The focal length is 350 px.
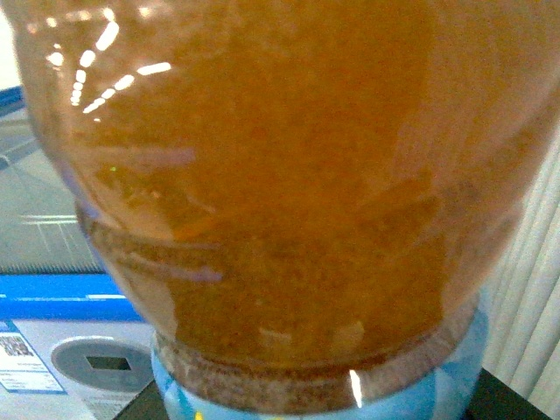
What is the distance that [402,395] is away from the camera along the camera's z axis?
74 mm

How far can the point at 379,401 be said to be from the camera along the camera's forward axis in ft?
0.241

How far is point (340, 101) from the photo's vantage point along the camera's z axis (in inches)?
5.87

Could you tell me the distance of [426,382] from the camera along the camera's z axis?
76 millimetres

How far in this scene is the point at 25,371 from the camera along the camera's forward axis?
0.954 feet

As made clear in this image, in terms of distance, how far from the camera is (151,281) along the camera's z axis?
0.139m

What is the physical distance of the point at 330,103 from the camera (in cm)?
14.9
